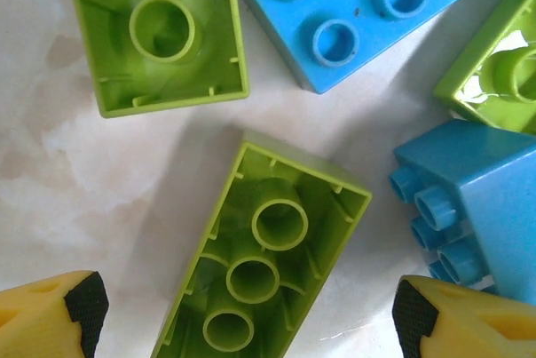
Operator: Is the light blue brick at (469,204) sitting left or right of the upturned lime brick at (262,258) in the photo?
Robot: right
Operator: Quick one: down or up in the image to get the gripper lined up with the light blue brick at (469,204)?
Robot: up
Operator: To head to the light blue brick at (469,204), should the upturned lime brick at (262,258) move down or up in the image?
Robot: up
